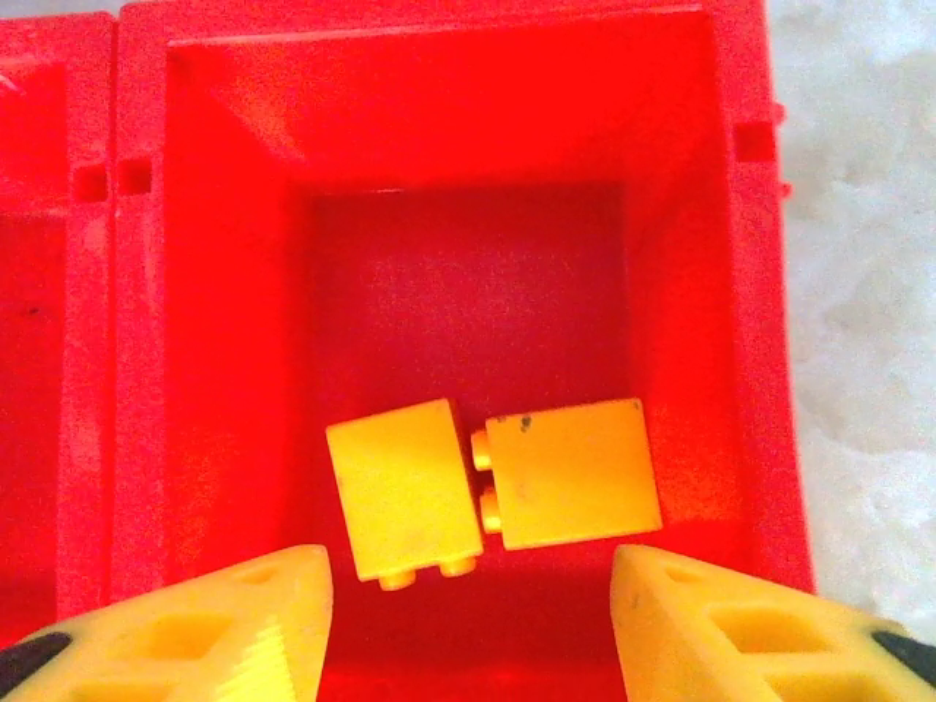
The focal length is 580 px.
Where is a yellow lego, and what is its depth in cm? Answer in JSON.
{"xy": [574, 468], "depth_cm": 13.9}
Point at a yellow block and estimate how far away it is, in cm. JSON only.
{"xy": [407, 505], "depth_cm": 14.2}
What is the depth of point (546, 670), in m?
0.16
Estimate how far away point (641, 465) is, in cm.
13.8
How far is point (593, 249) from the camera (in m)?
0.17
